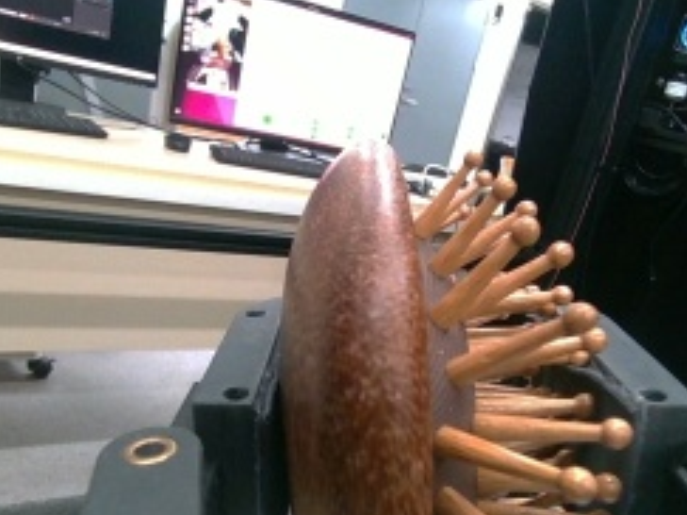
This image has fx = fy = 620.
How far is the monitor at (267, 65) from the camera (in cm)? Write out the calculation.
Actual size ≈ 60.1 cm
Opposite edges: (179, 46), (400, 94)
Size in the image = sqrt((400 - 179)^2 + (94 - 46)^2) = 226 px
Depth = focal length * actual size / size in the image = 620 * 60.1 / 226 = 164.9 cm
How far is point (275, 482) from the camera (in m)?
0.086
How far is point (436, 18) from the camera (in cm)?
434.4
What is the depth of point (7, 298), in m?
1.204
